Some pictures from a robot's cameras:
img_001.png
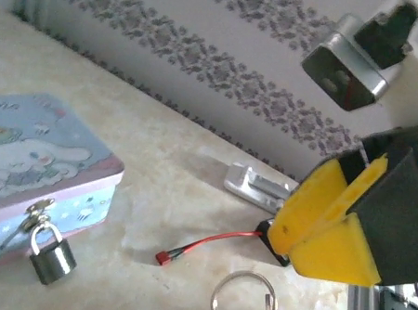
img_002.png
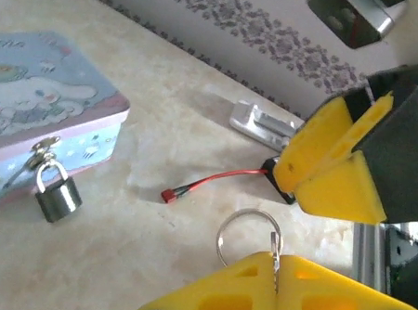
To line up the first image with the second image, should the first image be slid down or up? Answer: Up
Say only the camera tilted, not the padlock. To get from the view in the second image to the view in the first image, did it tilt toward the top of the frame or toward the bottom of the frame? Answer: Toward the top of the frame
